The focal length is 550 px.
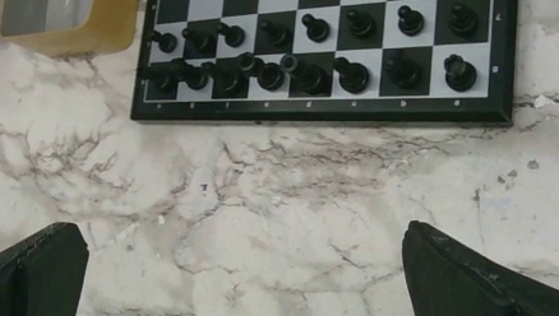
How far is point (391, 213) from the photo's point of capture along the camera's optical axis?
0.353 m

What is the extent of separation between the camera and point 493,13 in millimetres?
329

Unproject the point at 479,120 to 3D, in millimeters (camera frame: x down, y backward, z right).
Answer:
(-22, -326, 116)

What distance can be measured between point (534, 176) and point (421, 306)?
0.218m

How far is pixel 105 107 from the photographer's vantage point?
48.0cm

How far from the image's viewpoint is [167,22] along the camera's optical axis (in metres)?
0.442

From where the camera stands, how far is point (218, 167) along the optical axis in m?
0.417

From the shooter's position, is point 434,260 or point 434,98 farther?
point 434,98

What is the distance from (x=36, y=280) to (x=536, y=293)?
3.82 inches

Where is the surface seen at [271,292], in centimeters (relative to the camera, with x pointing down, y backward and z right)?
(9.3, -38.1, -0.6)

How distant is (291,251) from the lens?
38.0 centimetres

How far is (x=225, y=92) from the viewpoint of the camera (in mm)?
403

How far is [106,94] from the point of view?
1.580 ft

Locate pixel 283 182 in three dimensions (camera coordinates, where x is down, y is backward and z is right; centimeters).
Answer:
(1.8, -39.1, 0.3)

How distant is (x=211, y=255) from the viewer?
408mm

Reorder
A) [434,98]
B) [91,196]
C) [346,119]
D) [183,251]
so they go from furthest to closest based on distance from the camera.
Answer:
[91,196], [183,251], [346,119], [434,98]

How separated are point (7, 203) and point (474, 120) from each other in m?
0.424

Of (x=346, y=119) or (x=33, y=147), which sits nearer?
(x=346, y=119)

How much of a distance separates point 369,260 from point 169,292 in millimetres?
160

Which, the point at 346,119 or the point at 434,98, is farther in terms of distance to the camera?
the point at 346,119

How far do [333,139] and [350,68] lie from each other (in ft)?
0.184

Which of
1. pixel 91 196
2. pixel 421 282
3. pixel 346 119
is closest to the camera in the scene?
pixel 421 282

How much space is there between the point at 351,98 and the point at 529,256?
14.0 cm
